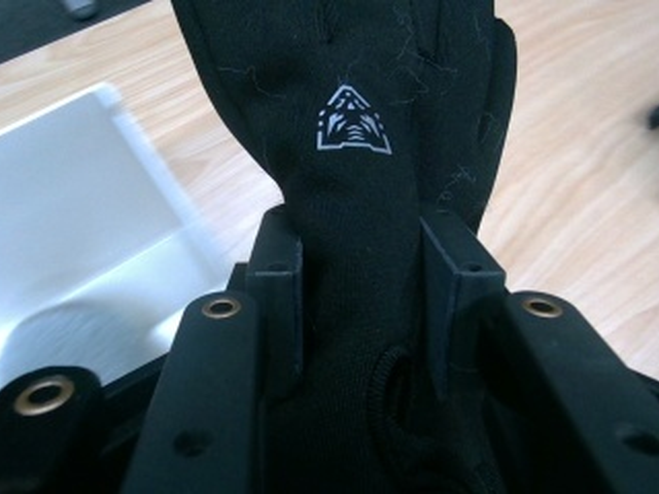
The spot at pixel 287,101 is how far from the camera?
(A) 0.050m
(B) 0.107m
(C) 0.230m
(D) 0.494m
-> B
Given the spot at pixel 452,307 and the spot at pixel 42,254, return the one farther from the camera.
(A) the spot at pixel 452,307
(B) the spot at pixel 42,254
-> B
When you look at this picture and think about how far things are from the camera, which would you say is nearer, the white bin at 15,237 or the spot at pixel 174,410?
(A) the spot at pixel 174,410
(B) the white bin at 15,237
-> A
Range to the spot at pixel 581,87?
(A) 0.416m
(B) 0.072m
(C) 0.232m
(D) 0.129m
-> A
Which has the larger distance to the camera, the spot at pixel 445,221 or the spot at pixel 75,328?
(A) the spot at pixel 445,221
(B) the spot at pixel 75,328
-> B
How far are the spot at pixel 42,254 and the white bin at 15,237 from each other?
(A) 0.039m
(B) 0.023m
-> B
